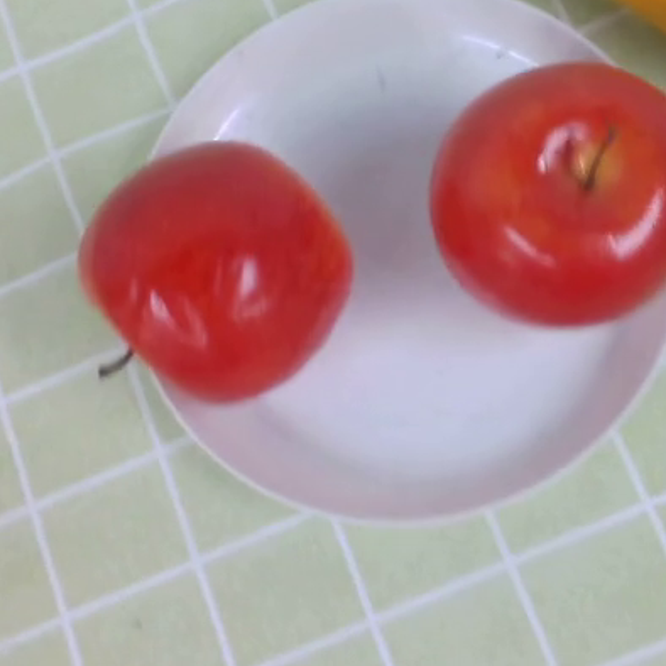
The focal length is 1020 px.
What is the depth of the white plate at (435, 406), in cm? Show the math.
True size ~ 19.1 cm
Edges: (307, 5), (480, 507)
Size in the image = sqrt((480 - 307)**2 + (507 - 5)**2) = 531 px
Depth = focal length * true size / size in the image = 1020 * 19.1 / 531 = 36.7 cm
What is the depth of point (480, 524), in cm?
33.4
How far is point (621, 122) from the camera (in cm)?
28.8
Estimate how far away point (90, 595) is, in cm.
34.6
